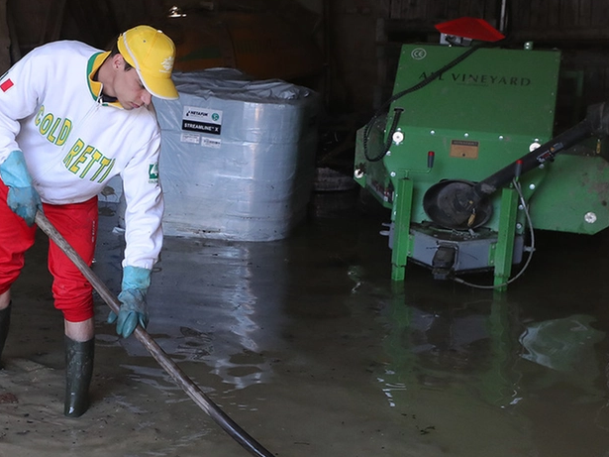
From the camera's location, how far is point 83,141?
3101 millimetres

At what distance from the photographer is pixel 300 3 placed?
32.8ft

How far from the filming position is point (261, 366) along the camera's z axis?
396cm

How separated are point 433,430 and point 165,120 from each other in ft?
9.77

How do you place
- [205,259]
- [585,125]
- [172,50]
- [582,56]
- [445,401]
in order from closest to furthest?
[172,50], [445,401], [585,125], [205,259], [582,56]

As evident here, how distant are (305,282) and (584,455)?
2.13 meters

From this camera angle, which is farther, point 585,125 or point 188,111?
point 188,111

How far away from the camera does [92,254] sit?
3359 millimetres

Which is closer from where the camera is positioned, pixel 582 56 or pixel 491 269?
pixel 491 269

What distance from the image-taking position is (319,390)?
3.75m

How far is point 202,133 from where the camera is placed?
5.67 m

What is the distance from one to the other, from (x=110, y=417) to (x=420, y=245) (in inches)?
89.4

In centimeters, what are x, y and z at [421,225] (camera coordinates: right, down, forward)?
(62, -2, 517)

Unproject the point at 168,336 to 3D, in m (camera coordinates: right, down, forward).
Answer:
(-0.62, 0.49, 4.22)

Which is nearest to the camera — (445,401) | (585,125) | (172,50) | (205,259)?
(172,50)

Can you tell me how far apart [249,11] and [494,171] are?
169 inches

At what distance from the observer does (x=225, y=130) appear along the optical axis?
18.5 ft

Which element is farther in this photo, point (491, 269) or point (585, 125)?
point (491, 269)

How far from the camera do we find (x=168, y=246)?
5.70 m

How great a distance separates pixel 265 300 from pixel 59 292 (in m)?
1.70

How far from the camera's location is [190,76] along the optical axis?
6.07 metres

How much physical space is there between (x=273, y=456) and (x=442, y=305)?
2.17m

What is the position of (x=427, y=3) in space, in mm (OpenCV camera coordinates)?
(1023, -1899, 7979)
